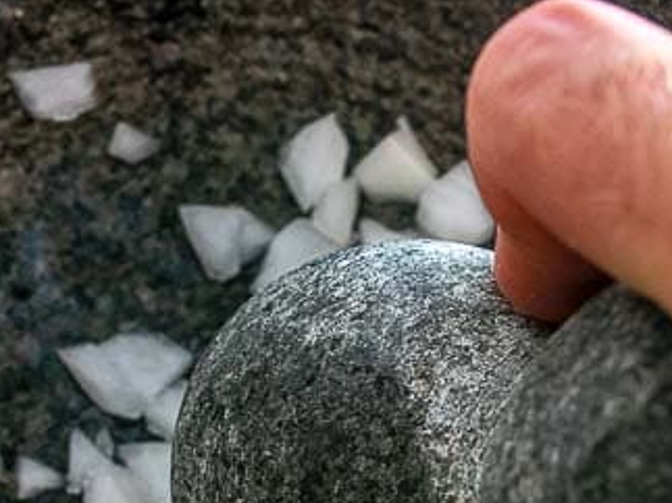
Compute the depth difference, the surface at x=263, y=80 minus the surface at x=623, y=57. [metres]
0.129 metres
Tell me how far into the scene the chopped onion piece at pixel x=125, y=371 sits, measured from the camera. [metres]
0.441 metres
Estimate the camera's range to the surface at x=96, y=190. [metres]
0.446 metres
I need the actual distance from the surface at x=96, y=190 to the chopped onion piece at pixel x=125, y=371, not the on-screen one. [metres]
0.030 metres
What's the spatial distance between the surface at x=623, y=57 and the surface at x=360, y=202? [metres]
0.133 metres
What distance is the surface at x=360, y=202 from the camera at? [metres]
0.444 metres
